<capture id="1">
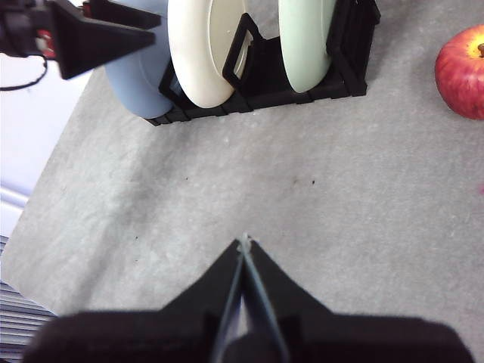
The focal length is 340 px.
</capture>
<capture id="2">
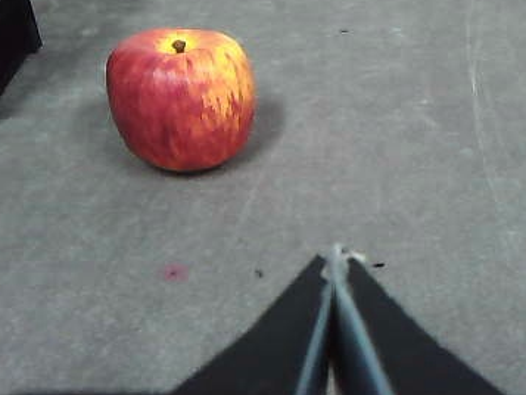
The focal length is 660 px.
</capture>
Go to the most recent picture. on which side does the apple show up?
left
